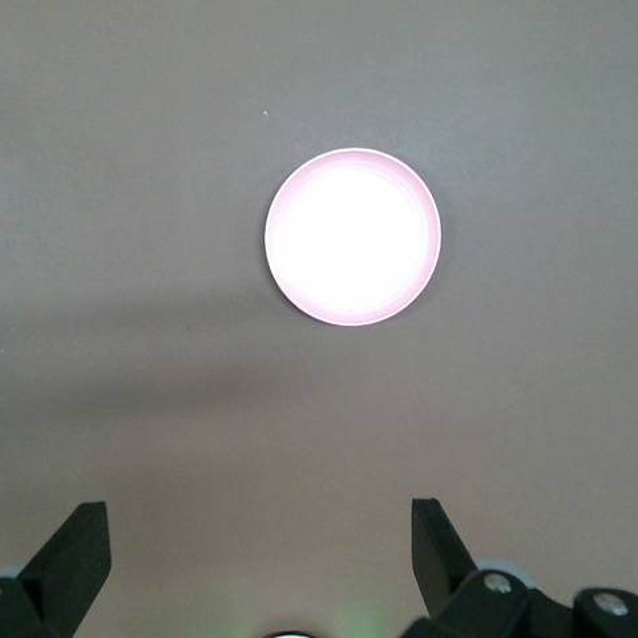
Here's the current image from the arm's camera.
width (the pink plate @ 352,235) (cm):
19.7
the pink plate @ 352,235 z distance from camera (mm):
587
